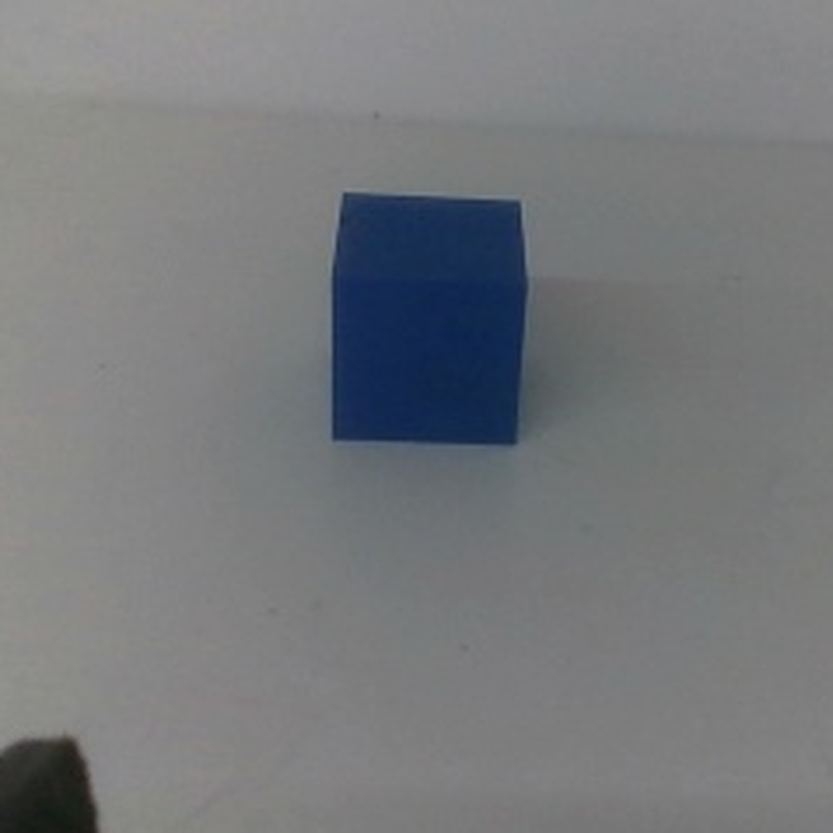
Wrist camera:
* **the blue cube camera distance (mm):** 414
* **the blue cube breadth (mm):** 51
